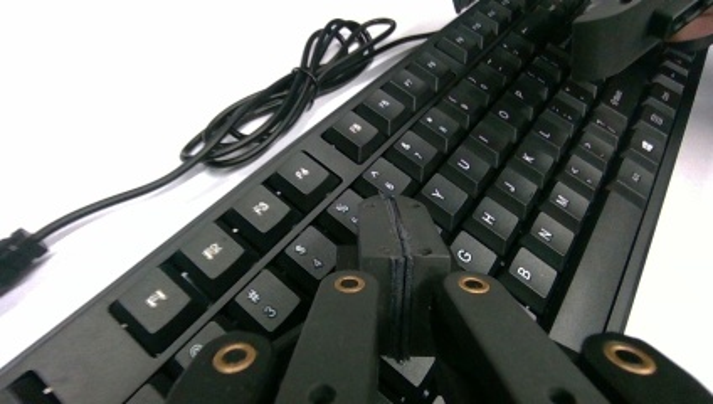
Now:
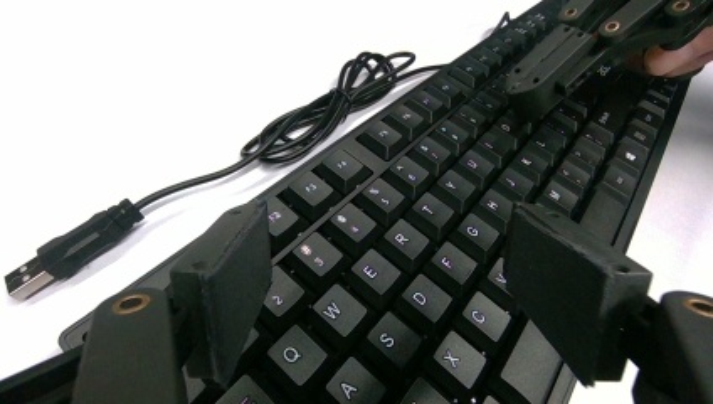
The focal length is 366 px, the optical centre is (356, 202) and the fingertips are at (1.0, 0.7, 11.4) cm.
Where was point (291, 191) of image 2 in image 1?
[235, 213]
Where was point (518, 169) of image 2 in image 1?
[519, 168]
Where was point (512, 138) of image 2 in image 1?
[510, 128]
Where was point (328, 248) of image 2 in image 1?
[282, 291]
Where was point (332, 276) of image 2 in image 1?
[285, 330]
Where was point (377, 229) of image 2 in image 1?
[344, 259]
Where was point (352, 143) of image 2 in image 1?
[316, 142]
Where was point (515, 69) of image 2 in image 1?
[516, 38]
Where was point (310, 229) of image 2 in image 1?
[258, 266]
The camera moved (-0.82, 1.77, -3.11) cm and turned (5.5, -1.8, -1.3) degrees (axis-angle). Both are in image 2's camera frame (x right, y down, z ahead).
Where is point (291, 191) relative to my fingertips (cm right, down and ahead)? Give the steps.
Match in image 1: (235, 213)
Lens distortion: small
With the camera's turn undone = (235, 213) rotated by (-5.5, 1.8, 1.3) degrees = (246, 245)
Shift in y = 245 - 191 = 54 px
Pixels from centre = 245 - 202 = 43 px
Depth = (focal length * move down - pixels from centre * move ahead) / shift = (366 * 1.77 - 43 * (-3.11)) / 54 = (647.82 - (-133.73)) / 54 = 781.55 / 54 = 14.5 cm
Right of the camera = (x - centre x) * depth / focal length = (291 - 356) * 14.5 / 366 = -2.6 cm
Down from the camera = (y - centre y) * depth / focal length = (191 - 202) * 14.5 / 366 = -0.4 cm
Offset = (right, down, depth) - fingertips = (-2.6, -0.4, 14.5) - (1.0, 0.7, 11.4) = (-3.6, -1.1, 3.1) cm
Between the fingers? no
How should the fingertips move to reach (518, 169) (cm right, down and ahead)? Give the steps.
Match in image 1: (519, 168)
Lens distortion: small
With the camera's turn undone = (519, 168) rotated by (-5.5, 1.8, 1.3) degrees = (533, 207)
Shift in y = 207 - 169 = 38 px
Pixels from centre = 207 - 202 = 5 px
Depth = (focal length * move down - pixels from centre * move ahead) / shift = (366 * 1.77 - 5 * (-3.11)) / 38 = (647.82 - (-15.55)) / 38 = 663.37 / 38 = 17.5 cm
Right of the camera = (x - centre x) * depth / focal length = (518 - 356) * 17.5 / 366 = 7.7 cm
Down from the camera = (y - centre y) * depth / focal length = (169 - 202) * 17.5 / 366 = -1.6 cm
Offset = (right, down, depth) - fingertips = (7.7, -1.6, 17.5) - (1.0, 0.7, 11.4) = (6.7, -2.3, 6.1) cm
Between the fingers? no
